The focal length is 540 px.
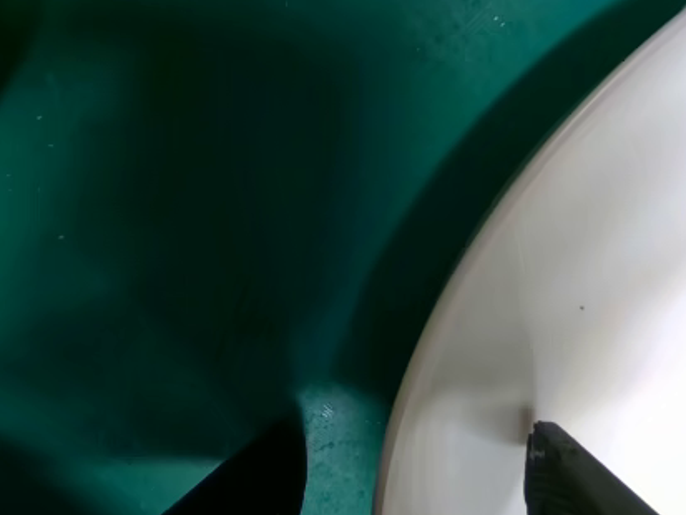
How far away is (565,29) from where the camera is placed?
7.5cm

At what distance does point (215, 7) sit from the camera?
0.243 ft

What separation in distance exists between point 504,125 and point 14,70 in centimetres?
6.7

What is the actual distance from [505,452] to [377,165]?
5.9cm

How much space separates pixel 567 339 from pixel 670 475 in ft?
0.14

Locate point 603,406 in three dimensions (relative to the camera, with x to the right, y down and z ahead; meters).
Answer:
(0.049, 0.028, 0.095)

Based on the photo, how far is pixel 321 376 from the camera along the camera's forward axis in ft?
0.30

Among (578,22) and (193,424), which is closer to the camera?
(578,22)

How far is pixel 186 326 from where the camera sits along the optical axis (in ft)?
0.29

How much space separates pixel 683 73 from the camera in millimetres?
77

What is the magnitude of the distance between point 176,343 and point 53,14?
0.160ft

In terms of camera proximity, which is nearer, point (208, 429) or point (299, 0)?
point (299, 0)

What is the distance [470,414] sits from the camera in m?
0.09

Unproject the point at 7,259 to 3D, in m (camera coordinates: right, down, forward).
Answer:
(-0.048, 0.000, 0.085)

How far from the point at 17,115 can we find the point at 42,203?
12 mm

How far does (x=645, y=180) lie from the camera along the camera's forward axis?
3.21 inches

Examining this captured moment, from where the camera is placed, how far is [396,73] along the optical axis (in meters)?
0.08

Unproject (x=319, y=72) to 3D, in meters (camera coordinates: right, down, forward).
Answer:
(-0.003, -0.026, 0.077)

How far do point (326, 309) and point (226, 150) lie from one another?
0.095 ft

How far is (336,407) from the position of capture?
0.10 metres
